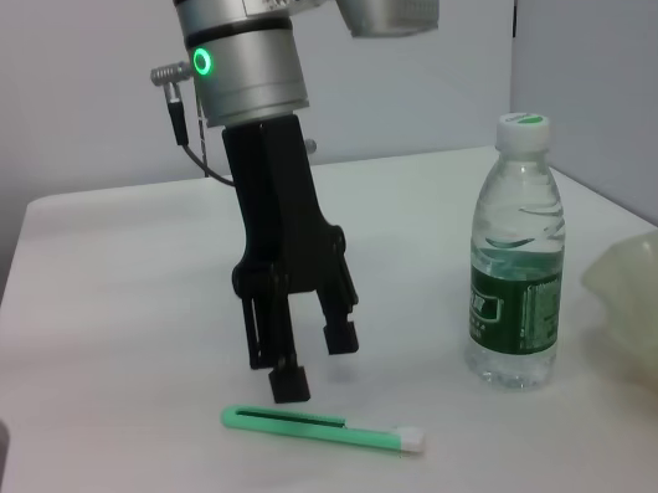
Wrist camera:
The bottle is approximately 6 cm in width.
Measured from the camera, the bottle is 47 cm away.
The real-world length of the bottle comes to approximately 18 cm.
